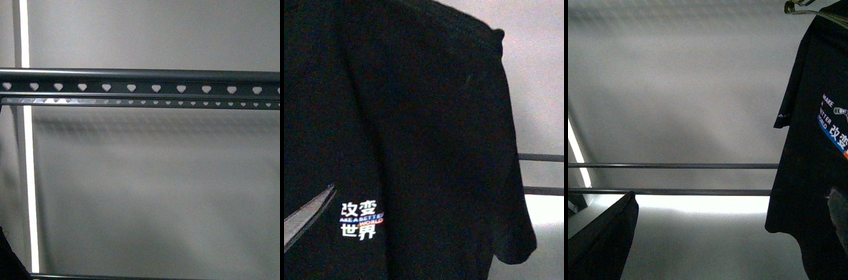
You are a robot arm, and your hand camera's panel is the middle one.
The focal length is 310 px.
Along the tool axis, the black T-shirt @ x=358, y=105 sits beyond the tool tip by 13.5 cm.
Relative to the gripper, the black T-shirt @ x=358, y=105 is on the left.
